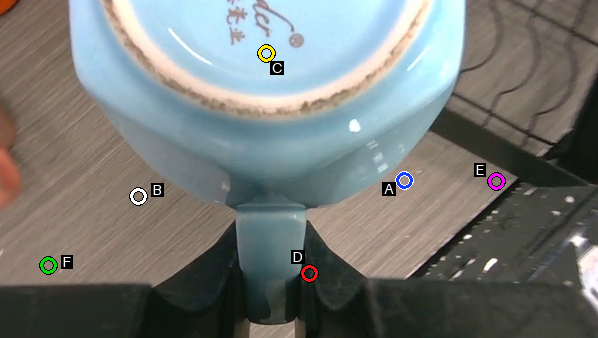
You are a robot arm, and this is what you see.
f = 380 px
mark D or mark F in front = Mark D.
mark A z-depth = 30.9 centimeters.
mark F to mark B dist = 8.3 centimeters.
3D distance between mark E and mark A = 7.9 centimeters.
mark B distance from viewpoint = 28.0 centimeters.
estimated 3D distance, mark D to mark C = 5.3 centimeters.
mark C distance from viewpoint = 5.6 centimeters.
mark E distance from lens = 32.0 centimeters.
